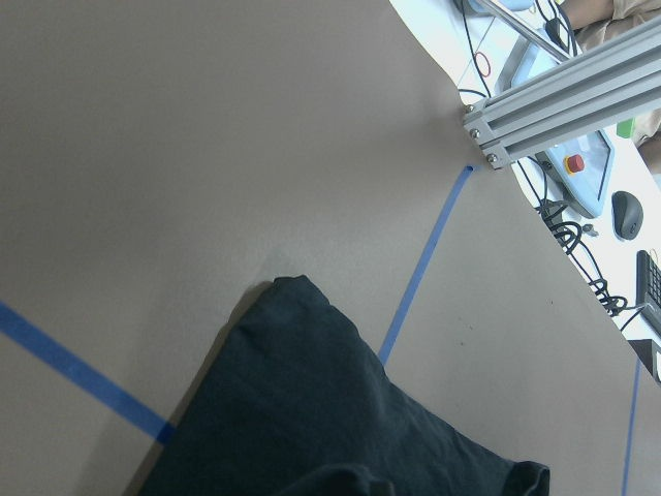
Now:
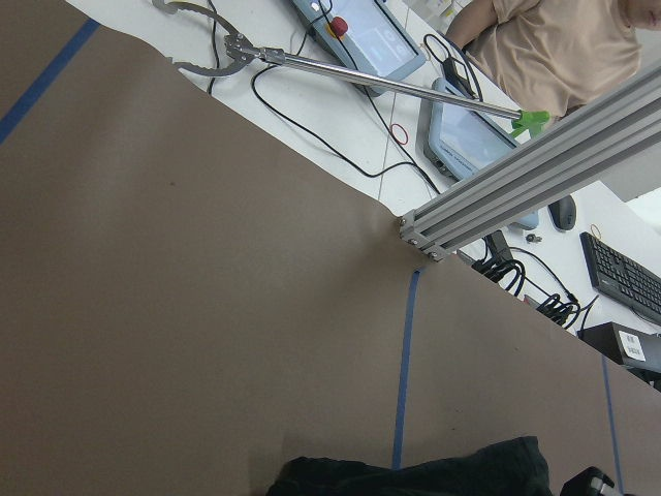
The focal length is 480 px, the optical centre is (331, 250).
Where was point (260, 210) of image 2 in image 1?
[319, 14]
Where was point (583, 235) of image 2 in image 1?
[640, 252]
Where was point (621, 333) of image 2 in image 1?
[657, 354]
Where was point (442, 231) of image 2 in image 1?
[513, 126]
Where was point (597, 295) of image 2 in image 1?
[639, 311]
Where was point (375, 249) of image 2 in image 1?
[432, 123]
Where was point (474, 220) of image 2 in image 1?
[553, 117]
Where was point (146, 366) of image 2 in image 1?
[134, 89]
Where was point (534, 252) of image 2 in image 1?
[587, 244]
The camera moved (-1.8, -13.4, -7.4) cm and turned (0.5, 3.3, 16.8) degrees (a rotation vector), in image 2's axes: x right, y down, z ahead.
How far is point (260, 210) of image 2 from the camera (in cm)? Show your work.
In image 1: (319, 14)
Lens distortion: small
With the camera's turn undone = (319, 14) rotated by (-0.5, -3.3, -16.8) degrees = (224, 35)
Disparity in y = 35 - 210 = -175 px
Pixels from centre = 35 - 250 = -215 px
Depth = (focal length * move down - pixels from centre * move ahead) / disparity = (480 * (-13.4) - (-215) * (-7.4)) / (-175) = (-6432 - 1591) / (-175) = -8023 / (-175) = 45.8 cm
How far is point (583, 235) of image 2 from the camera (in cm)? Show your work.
In image 1: (640, 252)
Lens distortion: small
With the camera's turn undone = (640, 252) rotated by (-0.5, -3.3, -16.8) degrees = (591, 174)
Disparity in y = 174 - 235 = -61 px
Pixels from centre = 174 - 250 = -76 px
Depth = (focal length * move down - pixels from centre * move ahead) / disparity = (480 * (-13.4) - (-76) * (-7.4)) / (-61) = (-6432 - 562.4) / (-61) = -6994.4 / (-61) = 114.7 cm
